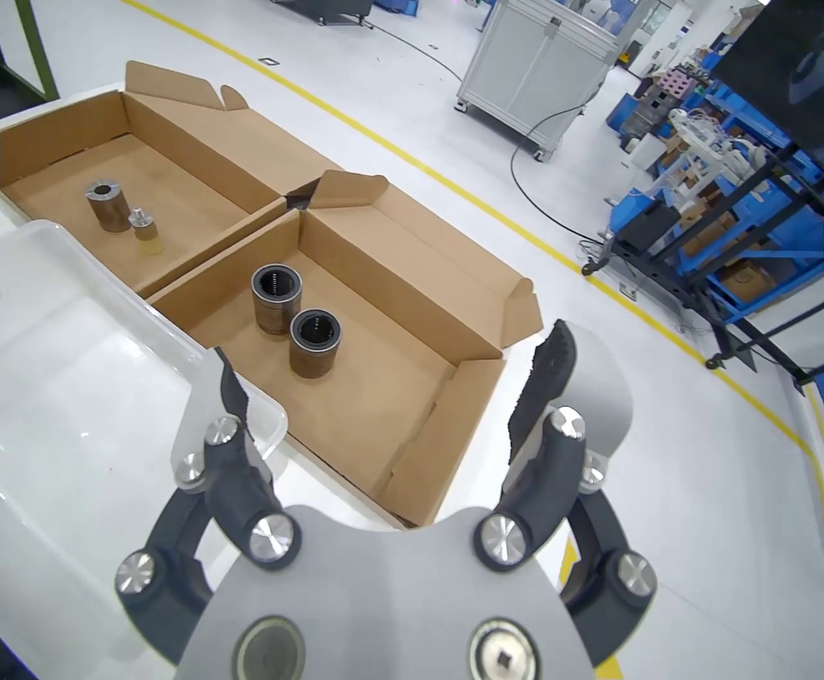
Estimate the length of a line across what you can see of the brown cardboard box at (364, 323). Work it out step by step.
True span ≈ 33.6 cm
Edges: (249, 235), (481, 413)
Span in pixels = sqrt((481 - 249)^2 + (413 - 235)^2) = 292 px
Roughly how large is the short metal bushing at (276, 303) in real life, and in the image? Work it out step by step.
True span ≈ 8.3 cm
Edges: (276, 264), (276, 333)
Span in pixels = 333 - 264 = 69 px
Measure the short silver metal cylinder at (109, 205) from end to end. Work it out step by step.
True span ≈ 6.2 cm
Edges: (98, 180), (121, 231)
Span in pixels = sqrt((121 - 98)^2 + (231 - 180)^2) = 56 px
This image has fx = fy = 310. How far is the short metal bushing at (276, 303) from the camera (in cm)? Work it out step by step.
Depth = focal length * true span / span in pixels = 310 * 8.3 / 69 = 37.3 cm
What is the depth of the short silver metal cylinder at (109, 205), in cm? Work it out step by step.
Depth = focal length * true span / span in pixels = 310 * 6.2 / 56 = 34.3 cm
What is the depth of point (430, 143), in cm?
210.1
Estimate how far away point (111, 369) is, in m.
0.300
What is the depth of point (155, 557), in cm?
6.2
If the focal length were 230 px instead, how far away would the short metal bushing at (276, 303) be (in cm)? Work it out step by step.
Depth = focal length * true span / span in pixels = 230 * 8.3 / 69 = 27.7 cm
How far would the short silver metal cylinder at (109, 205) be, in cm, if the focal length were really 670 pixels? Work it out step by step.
Depth = focal length * true span / span in pixels = 670 * 6.2 / 56 = 74.2 cm
